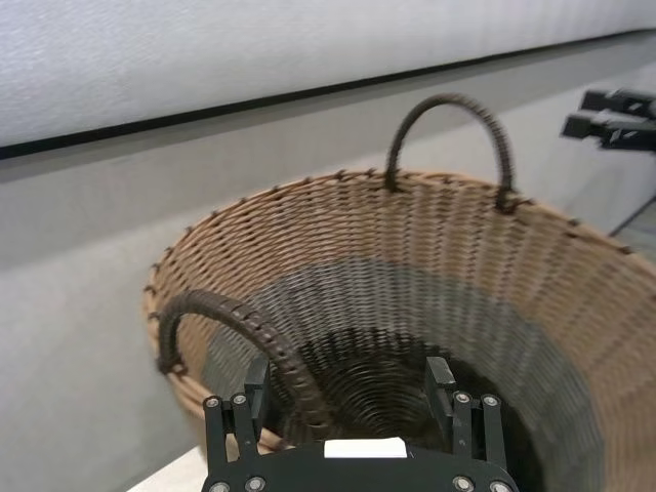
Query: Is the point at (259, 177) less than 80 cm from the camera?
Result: Yes
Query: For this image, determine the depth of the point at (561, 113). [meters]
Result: 1.126 m
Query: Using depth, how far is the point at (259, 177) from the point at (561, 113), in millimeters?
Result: 983 mm
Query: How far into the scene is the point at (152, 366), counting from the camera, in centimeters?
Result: 57.6 cm
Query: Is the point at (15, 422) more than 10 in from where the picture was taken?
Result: Yes
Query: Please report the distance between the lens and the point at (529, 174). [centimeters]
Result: 115.4 cm
